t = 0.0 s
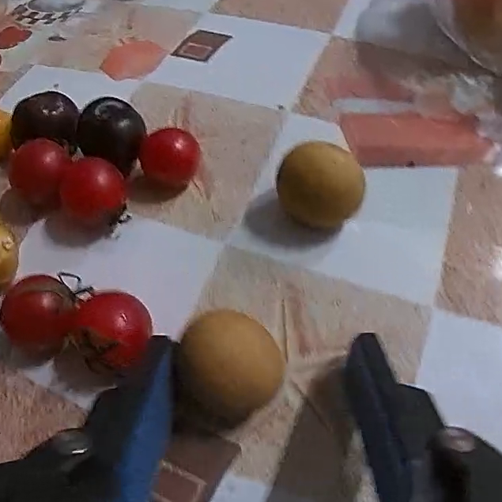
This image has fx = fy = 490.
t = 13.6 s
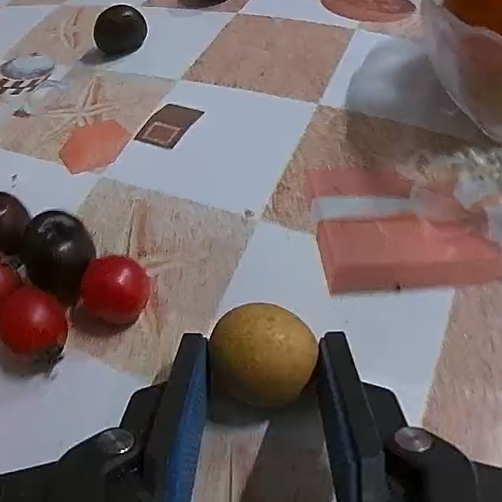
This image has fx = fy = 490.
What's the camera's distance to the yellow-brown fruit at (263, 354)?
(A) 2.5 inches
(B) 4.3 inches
(B) 4.3 inches

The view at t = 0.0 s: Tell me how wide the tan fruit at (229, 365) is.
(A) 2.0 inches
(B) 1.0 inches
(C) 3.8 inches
(B) 1.0 inches

